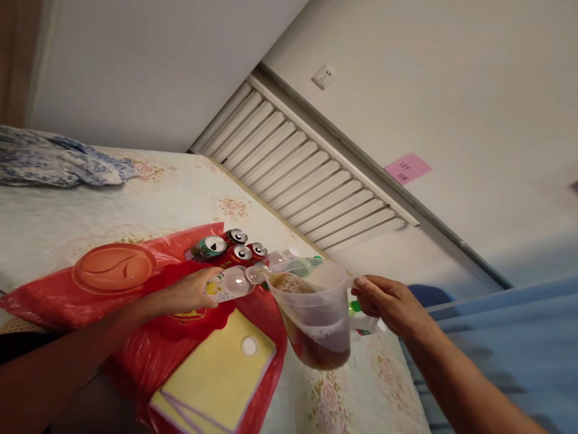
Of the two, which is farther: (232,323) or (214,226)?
(214,226)

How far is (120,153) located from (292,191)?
0.756 meters

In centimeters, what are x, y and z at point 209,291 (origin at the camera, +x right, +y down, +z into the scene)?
(-14.4, 17.7, 33.4)

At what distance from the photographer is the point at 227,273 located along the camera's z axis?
34.0 centimetres

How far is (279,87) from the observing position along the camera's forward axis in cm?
86.8

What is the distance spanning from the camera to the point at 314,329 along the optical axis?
0.284 meters

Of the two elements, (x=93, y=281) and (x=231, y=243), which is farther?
(x=231, y=243)

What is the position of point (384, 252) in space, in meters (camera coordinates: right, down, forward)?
(0.526, 0.265, 1.147)

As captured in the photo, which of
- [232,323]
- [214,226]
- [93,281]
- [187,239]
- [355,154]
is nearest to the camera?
[93,281]

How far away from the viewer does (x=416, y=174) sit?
0.972 metres

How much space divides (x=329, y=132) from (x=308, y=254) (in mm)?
769

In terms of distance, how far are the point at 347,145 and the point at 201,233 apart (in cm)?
82.6

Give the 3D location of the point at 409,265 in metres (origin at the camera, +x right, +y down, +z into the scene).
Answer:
(0.659, 0.358, 1.149)

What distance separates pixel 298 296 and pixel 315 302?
0.092ft

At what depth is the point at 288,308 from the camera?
0.970 feet

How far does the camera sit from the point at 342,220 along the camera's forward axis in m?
1.093

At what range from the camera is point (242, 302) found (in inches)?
19.22

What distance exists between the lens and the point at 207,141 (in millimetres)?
1065

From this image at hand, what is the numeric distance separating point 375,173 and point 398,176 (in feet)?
0.421

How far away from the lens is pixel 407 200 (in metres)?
0.989

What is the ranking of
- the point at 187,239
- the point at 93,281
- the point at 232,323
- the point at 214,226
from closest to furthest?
the point at 93,281 → the point at 232,323 → the point at 187,239 → the point at 214,226

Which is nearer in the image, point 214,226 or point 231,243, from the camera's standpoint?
point 231,243

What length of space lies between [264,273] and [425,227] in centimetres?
100.8
